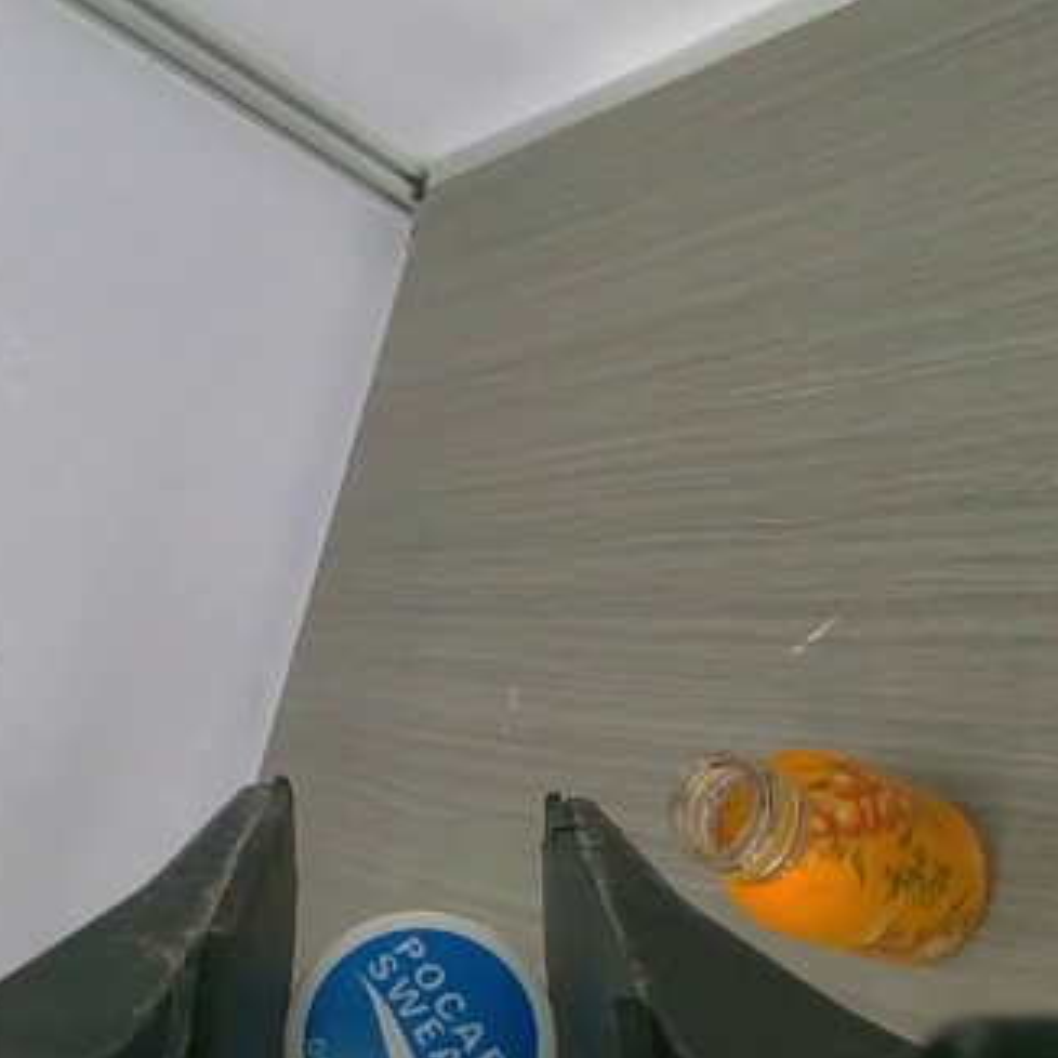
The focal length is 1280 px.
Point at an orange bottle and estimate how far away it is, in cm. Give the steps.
Location: (838, 851)
Opposite edges: (801, 935), (859, 763)
Apparent size = √((859 − 801)² + (935 − 763)²) = 182 px
True size ≈ 5.8 cm
Distance from the camera = focal length × true size / apparent size = 1280 × 5.8 / 182 = 40.8 cm
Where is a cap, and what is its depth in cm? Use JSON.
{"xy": [420, 1027], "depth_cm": 13.1}
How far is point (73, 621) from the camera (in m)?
0.844
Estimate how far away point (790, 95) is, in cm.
63.5
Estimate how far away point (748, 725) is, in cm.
54.1
